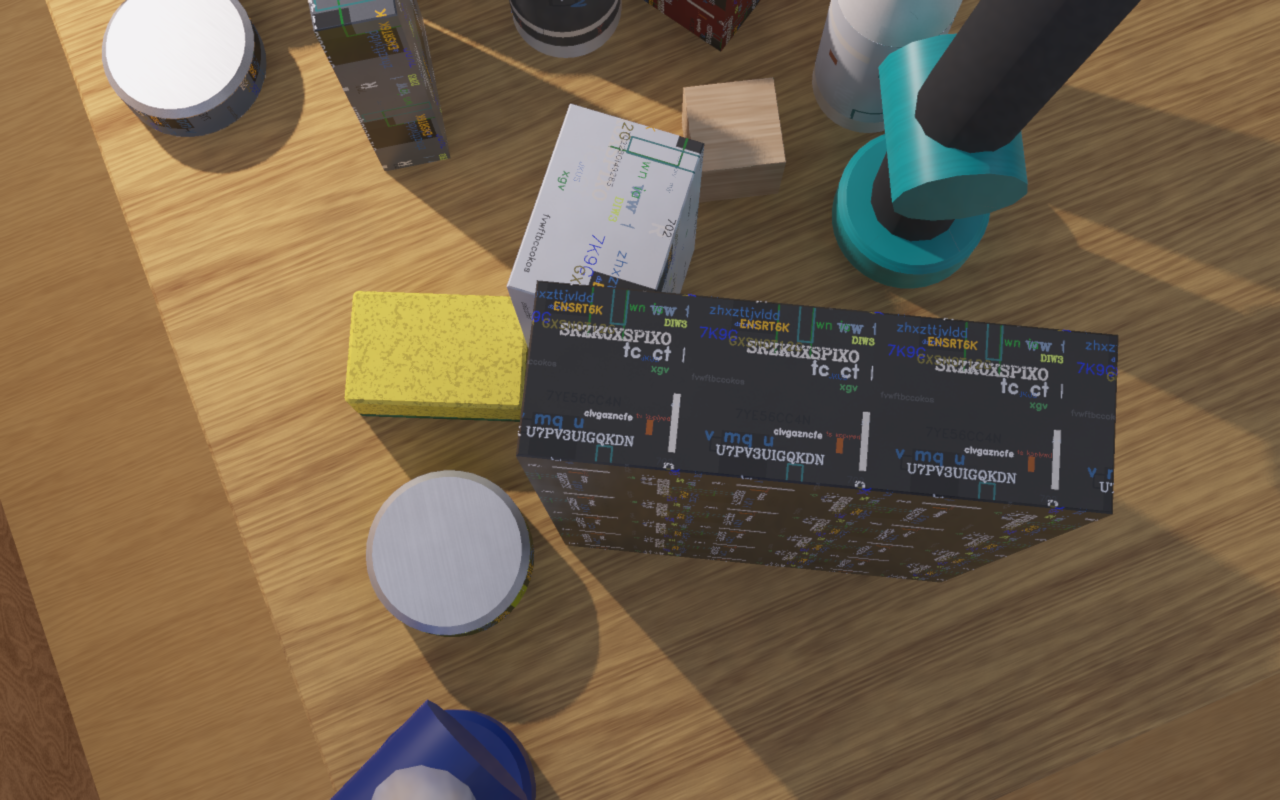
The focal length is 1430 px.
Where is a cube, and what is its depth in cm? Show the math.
Position in the image: (736, 137)
Edge pixels: (727, 83), (740, 197)
Apparent size = sqrt((740 - 727)^2 + (197 - 83)^2) = 115 px
Real size: about 6.4 cm
Distance = focal length * real size / apparent size = 1430 * 6.4 / 115 = 79.6 cm
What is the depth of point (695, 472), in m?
0.483
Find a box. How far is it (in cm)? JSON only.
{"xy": [611, 211], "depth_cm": 64.2}
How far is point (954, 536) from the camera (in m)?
0.575
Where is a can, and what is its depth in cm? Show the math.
Position in the image: (450, 554)
Edge pixels: (366, 554), (533, 554)
Apparent size = 533 - 366 = 167 px
Real size: about 8.6 cm
Distance = focal length * real size / apparent size = 1430 * 8.6 / 167 = 73.6 cm
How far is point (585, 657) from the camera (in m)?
0.758
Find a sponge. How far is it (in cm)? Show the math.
Position in the image: (435, 357)
Edge pixels: (434, 418), (439, 294)
Apparent size = sqrt((439 - 434)^2 + (418 - 294)^2) = 124 px
Real size: about 6.6 cm
Distance = focal length * real size / apparent size = 1430 * 6.6 / 124 = 76.1 cm
